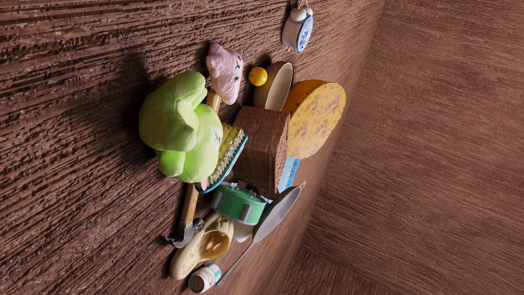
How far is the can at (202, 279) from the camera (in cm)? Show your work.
Edge pixels: (190, 288), (219, 267)
Physical size across the line of sight ≈ 9.5 cm
Size in pixels = √((219 − 190)² + (288 − 267)²) = 36 px
Focal length ≈ 380 px
Distance from the camera = focal length × physical size / size in pixels = 380 × 9.5 / 36 = 100.3 cm
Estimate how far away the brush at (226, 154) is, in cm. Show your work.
Edge pixels: (237, 127), (206, 192)
Physical size across the line of sight ≈ 13.2 cm
Size in pixels = √((237 − 206)² + (192 − 127)²) = 72 px
Distance from the camera = focal length × physical size / size in pixels = 380 × 13.2 / 72 = 69.7 cm
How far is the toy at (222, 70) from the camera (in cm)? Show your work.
Edge pixels: (228, 48), (228, 104)
Physical size across the line of sight ≈ 9.5 cm
Size in pixels = 104 − 48 = 56 px
Distance from the camera = focal length × physical size / size in pixels = 380 × 9.5 / 56 = 64.5 cm
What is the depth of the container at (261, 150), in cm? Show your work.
Edge pixels: (262, 108), (257, 187)
Physical size across the line of sight ≈ 18.3 cm
Size in pixels = √((262 − 257)² + (187 − 108)²) = 79 px
Distance from the camera = focal length × physical size / size in pixels = 380 × 18.3 / 79 = 88.0 cm
